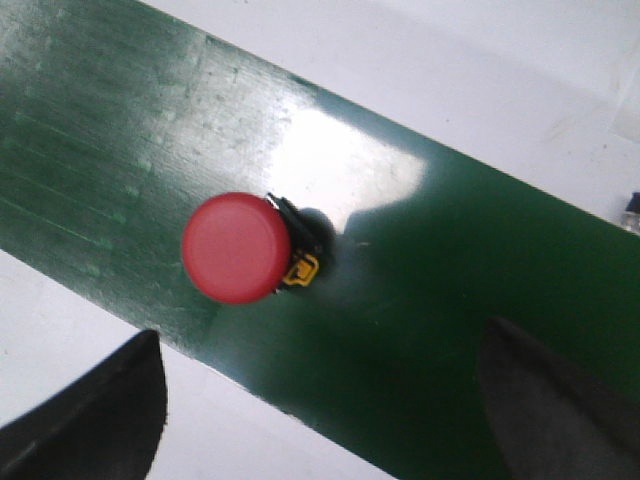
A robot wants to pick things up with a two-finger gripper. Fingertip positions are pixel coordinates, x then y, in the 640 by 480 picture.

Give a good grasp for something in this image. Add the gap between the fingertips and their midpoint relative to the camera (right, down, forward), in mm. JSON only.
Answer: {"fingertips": [[245, 168], [267, 321]], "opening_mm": 58, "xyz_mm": [-22, 6, 184]}

